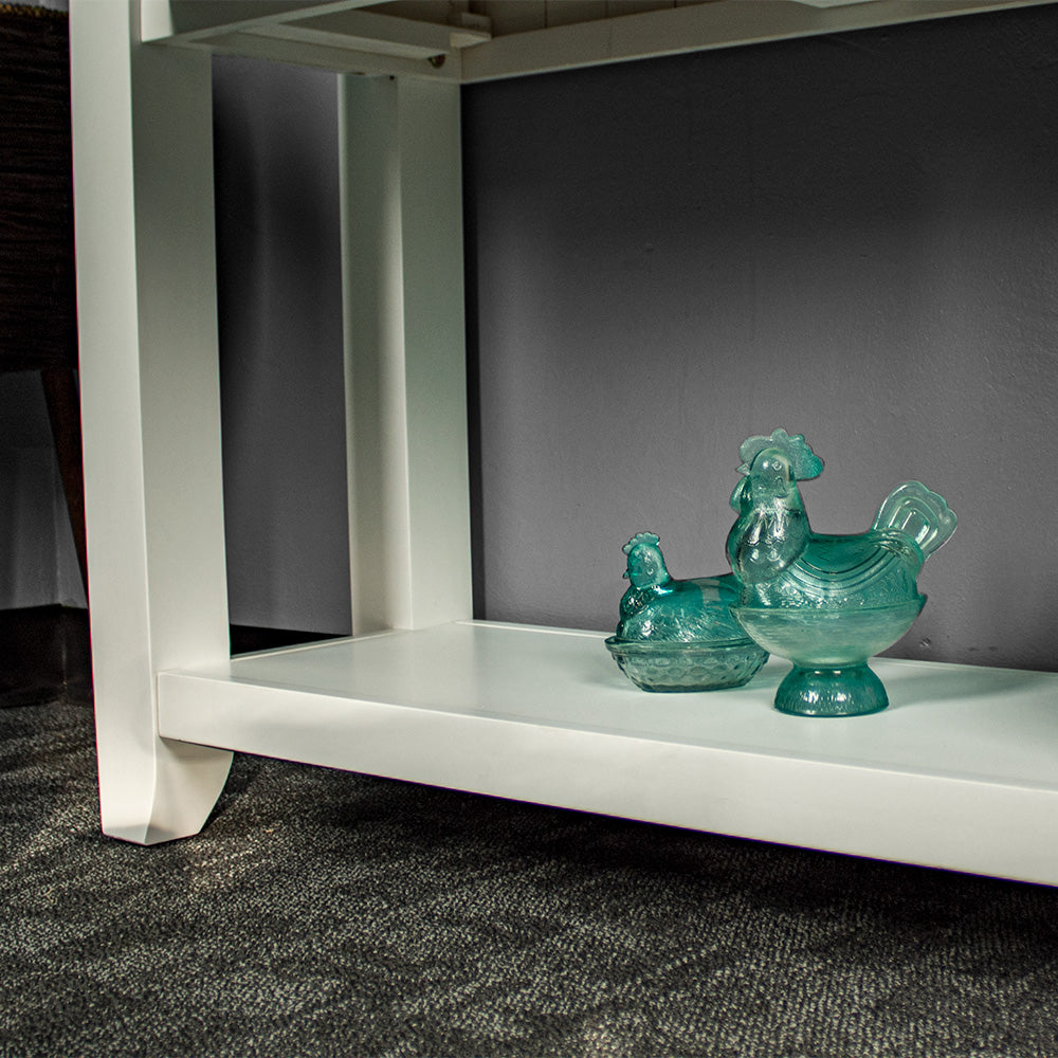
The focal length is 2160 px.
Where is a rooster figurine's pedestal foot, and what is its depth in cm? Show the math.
Pixel: (831, 692)
Opposite edges: (776, 693), (885, 691)
Size in pixels = sqrt((885 - 776)^2 + (693 - 691)^2) = 109 px
Real size: about 8.0 cm
Depth = focal length * real size / size in pixels = 2160 * 8.0 / 109 = 158.5 cm
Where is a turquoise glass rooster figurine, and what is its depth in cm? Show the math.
Pixel: (826, 578)
Opposite edges: (784, 430), (860, 713)
Size in pixels = sqrt((860 - 784)^2 + (713 - 430)^2) = 293 px
Real size: about 21.4 cm
Depth = focal length * real size / size in pixels = 2160 * 21.4 / 293 = 157.8 cm
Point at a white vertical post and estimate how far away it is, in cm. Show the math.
Pixel: (403, 351)
Opposite edges: (399, 80), (412, 626)
Size in pixels = sqrt((412 - 399)^2 + (626 - 80)^2) = 546 px
Real size: about 51.3 cm
Depth = focal length * real size / size in pixels = 2160 * 51.3 / 546 = 202.9 cm
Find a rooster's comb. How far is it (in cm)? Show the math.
Pixel: (787, 449)
Opposite edges: (742, 444), (822, 461)
Size in pixels = sqrt((822 - 742)^2 + (461 - 444)^2) = 82 px
Real size: about 6.1 cm
Depth = focal length * real size / size in pixels = 2160 * 6.1 / 82 = 160.7 cm
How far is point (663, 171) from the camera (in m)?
1.941
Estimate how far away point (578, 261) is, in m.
2.005
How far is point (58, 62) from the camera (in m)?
2.072
